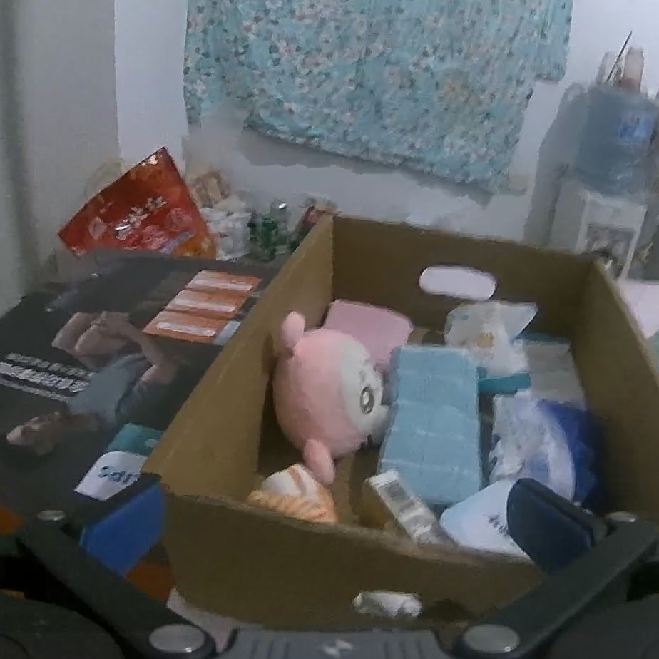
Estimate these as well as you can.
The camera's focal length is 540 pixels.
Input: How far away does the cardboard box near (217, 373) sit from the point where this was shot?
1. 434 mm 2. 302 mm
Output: 2
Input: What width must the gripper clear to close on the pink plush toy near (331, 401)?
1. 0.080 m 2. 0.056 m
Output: 1
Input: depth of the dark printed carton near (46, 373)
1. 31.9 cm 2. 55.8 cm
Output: 2
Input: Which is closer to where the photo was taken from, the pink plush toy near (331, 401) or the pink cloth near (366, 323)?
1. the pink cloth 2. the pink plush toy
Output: 2
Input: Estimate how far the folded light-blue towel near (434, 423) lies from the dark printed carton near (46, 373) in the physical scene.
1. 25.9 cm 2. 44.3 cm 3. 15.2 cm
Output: 2
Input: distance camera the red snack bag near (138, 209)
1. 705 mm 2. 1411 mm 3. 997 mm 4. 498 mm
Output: 2
